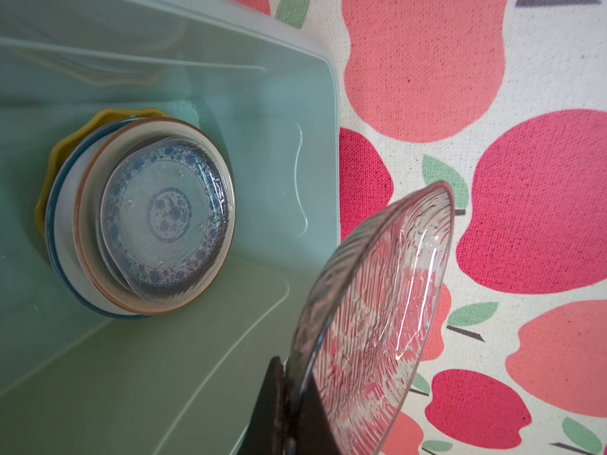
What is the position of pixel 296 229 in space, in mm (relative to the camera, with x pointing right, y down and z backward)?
(-11, 2, -340)

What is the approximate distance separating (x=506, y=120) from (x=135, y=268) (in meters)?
0.357

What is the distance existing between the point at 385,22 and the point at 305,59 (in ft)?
0.267

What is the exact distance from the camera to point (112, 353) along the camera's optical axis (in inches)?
9.22

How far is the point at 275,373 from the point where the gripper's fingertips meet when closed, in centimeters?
1.4

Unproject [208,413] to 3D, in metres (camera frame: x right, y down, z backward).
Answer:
(-0.073, 0.132, -0.191)

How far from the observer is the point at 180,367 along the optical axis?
8.80 inches

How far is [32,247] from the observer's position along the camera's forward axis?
0.203 m

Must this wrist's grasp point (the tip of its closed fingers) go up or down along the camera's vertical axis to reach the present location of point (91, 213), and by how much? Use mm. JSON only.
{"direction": "up", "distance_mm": 59}

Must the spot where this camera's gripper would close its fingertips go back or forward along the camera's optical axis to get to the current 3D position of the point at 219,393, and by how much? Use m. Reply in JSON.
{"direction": "forward", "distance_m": 0.110}

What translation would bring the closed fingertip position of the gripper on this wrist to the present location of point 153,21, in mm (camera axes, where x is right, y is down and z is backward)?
(-56, -131, -7)

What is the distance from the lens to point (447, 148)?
0.262 m

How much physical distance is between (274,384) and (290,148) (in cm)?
26.1

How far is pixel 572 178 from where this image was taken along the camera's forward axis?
0.780 ft

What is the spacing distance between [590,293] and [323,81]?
339 millimetres

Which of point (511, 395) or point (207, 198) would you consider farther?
point (511, 395)

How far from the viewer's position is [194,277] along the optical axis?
28.7 centimetres

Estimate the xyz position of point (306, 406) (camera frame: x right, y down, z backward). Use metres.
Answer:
(0.000, 0.045, -0.069)

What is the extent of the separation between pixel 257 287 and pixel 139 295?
12.9 cm

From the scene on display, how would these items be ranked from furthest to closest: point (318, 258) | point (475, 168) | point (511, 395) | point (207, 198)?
point (511, 395) → point (318, 258) → point (207, 198) → point (475, 168)

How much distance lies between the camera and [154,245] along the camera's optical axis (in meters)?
0.256

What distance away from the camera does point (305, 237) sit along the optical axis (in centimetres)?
34.0

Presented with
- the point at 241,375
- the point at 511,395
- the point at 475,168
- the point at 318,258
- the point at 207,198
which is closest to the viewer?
the point at 241,375

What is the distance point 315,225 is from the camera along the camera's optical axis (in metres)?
0.328

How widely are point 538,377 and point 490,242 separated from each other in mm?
207

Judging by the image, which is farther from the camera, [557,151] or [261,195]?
[261,195]
